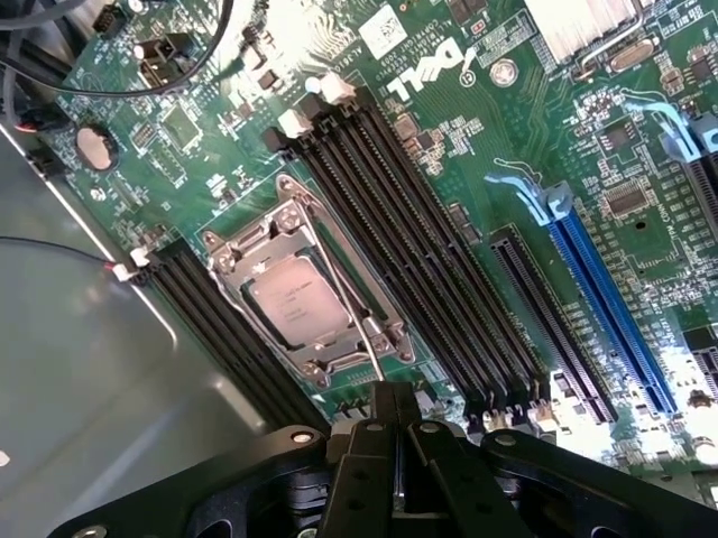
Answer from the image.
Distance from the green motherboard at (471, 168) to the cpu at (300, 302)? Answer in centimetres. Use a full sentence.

The cpu at (300, 302) and the green motherboard at (471, 168) sit about 10 centimetres from each other.

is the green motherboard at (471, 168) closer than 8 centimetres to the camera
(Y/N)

N

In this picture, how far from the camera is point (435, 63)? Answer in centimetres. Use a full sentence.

Along the camera's viewing axis, point (435, 63) is 14 centimetres out.

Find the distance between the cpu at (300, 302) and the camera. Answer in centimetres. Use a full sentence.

The distance between the lens and the cpu at (300, 302) is 21 centimetres.

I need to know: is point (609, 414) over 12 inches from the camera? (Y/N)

N

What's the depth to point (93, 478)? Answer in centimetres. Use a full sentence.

Along the camera's viewing axis, point (93, 478) is 20 centimetres out.

